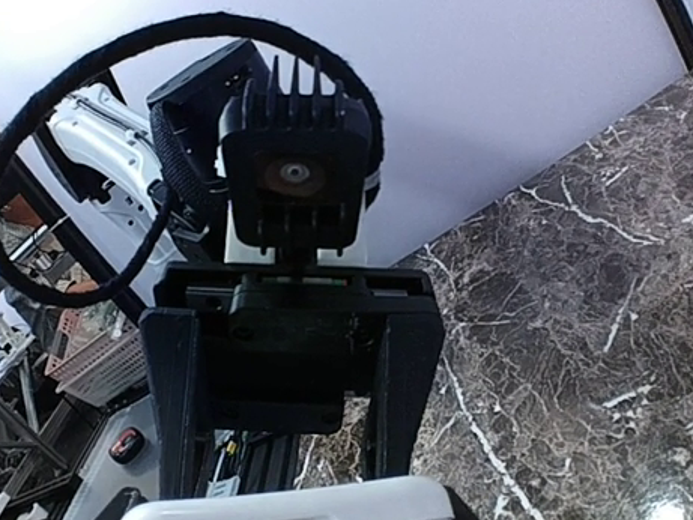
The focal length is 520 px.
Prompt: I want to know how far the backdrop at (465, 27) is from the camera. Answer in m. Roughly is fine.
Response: 0.66

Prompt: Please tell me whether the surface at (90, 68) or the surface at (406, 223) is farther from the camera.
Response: surface at (406, 223)

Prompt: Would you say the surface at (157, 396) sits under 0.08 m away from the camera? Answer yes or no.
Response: No

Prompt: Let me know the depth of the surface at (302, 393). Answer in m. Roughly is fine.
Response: 0.19

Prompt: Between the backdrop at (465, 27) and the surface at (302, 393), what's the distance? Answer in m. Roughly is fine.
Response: 0.62

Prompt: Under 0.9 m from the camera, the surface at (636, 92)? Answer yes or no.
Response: Yes

